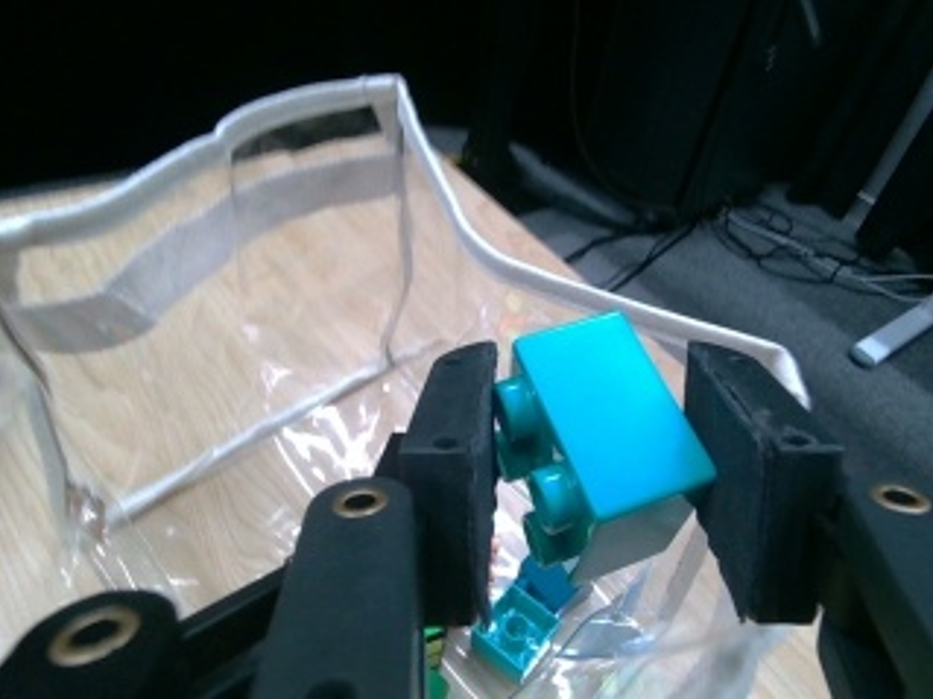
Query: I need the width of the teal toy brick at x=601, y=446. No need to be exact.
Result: Just about 3 centimeters.
